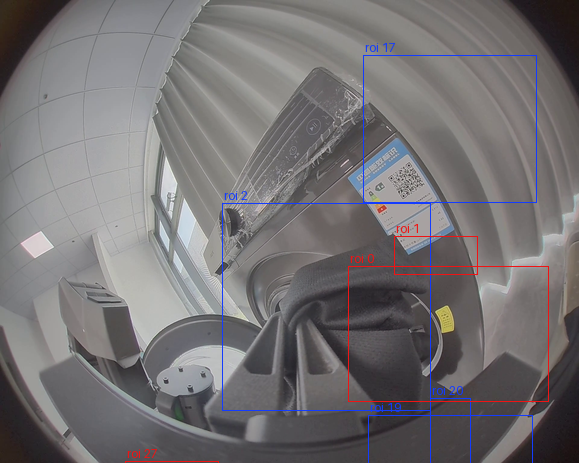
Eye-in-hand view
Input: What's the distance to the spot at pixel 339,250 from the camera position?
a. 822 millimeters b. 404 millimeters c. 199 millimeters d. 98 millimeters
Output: c.
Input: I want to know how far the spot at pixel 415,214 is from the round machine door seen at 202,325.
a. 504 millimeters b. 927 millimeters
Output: a.
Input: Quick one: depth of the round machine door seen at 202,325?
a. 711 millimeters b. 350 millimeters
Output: b.
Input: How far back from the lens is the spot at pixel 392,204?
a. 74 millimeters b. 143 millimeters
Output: b.
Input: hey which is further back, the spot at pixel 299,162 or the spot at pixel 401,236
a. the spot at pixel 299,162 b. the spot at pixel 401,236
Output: a.
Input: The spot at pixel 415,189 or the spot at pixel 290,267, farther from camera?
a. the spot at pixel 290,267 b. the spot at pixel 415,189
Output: a.
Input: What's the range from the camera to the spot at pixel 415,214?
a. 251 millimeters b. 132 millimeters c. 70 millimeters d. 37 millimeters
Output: b.
